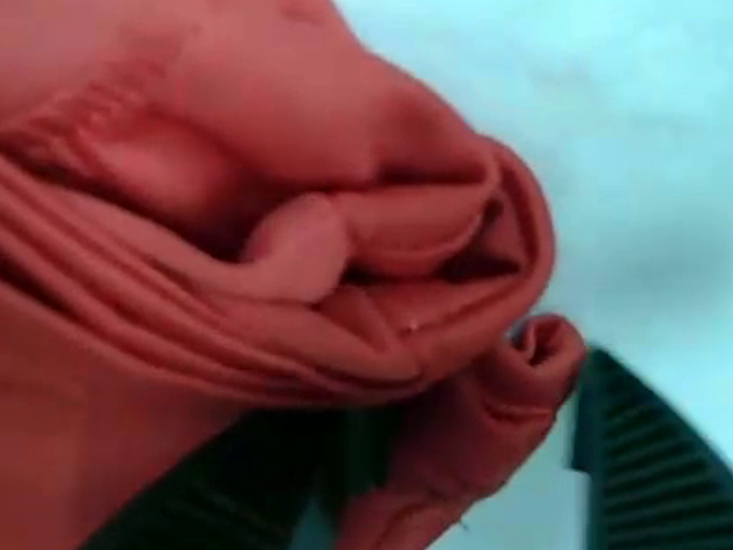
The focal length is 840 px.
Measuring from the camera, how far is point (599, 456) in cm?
10.3

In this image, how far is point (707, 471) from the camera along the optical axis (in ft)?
0.322

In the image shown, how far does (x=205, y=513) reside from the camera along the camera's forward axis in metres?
0.098

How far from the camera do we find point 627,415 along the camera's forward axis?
0.109 meters

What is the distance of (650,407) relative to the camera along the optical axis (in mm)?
110

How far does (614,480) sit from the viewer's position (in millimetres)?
99

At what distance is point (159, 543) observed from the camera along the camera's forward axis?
93mm

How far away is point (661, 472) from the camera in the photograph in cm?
9.9

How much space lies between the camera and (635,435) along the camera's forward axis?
0.346 ft
